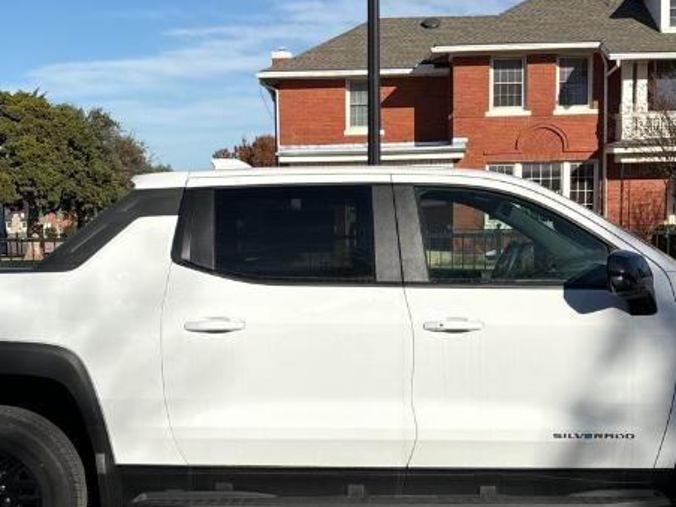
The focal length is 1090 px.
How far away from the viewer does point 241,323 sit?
4753mm

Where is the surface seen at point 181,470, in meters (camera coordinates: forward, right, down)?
(4.79, -0.69, 0.96)

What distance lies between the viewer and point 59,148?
69202 millimetres

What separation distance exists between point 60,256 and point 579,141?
30121 mm

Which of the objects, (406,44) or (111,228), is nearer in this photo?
(111,228)

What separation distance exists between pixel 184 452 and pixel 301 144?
31343 mm

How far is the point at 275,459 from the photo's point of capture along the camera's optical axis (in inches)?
187

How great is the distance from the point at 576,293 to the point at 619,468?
81cm

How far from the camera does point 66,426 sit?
197 inches

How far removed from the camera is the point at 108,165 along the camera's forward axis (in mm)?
76764

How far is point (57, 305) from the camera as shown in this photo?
4.80 metres

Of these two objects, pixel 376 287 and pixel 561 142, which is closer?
pixel 376 287

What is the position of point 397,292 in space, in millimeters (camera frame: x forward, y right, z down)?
(4838, 260, 175)

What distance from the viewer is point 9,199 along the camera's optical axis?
66.5 meters

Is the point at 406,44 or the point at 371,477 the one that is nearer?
the point at 371,477

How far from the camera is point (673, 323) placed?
4829 mm

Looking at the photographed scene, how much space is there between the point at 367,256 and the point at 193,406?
1.02 m

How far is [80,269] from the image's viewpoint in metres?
4.86

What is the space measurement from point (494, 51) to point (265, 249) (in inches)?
1147

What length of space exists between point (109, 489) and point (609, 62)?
30.4 m

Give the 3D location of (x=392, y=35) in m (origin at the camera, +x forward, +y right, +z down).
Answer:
(36.39, 1.78, -7.10)
